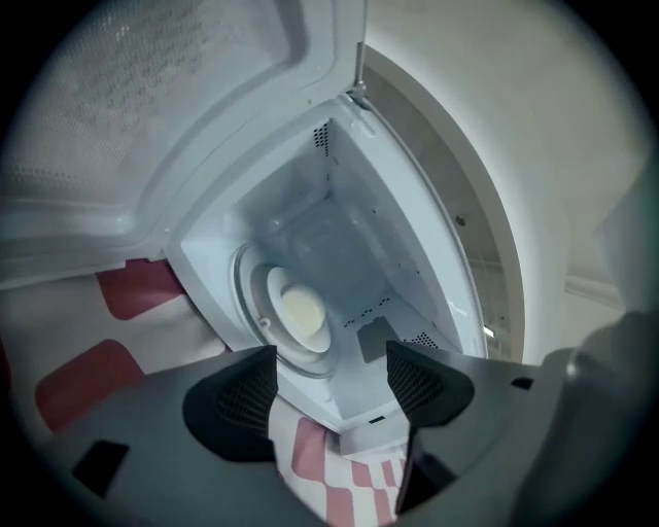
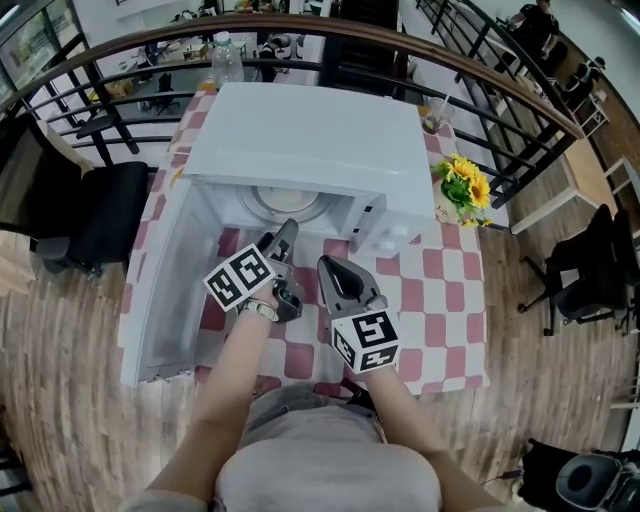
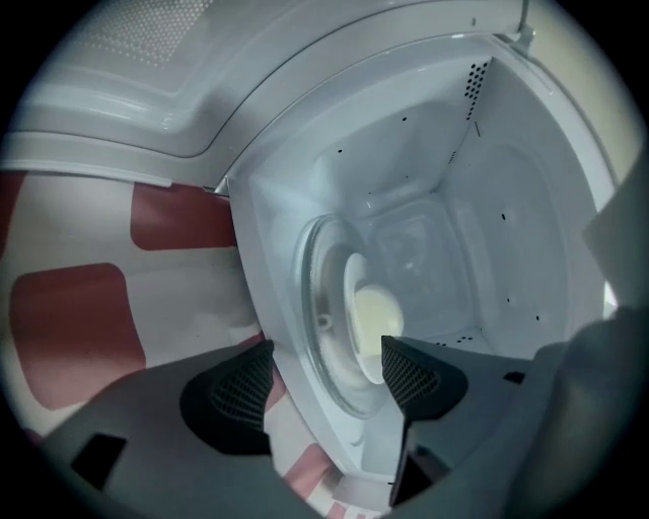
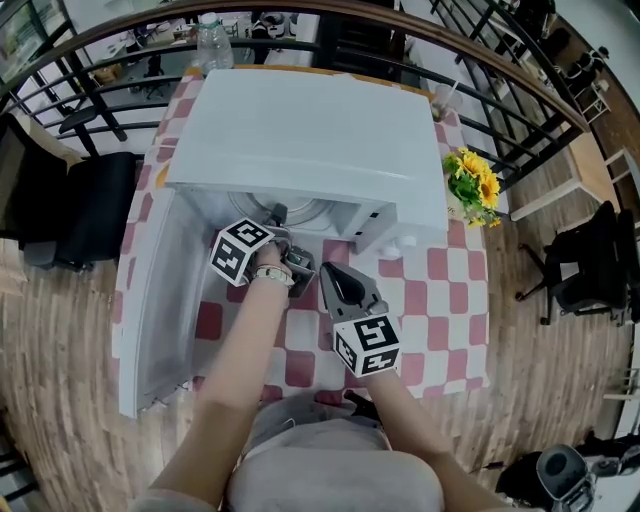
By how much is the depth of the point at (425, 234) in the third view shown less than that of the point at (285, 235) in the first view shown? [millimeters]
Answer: 100 millimeters.
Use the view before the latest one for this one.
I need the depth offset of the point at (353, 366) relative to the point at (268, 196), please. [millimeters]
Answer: About 22 millimeters.
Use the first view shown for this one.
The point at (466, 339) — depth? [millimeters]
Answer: About 133 millimeters.
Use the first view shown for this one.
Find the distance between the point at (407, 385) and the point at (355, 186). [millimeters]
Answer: About 211 millimeters.
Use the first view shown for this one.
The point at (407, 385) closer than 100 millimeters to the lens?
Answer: Yes.
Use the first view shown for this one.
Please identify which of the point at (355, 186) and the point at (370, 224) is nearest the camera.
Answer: The point at (355, 186).
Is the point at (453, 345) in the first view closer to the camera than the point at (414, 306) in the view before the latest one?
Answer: Yes.
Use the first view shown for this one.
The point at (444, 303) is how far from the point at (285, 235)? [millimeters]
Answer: About 338 millimeters.
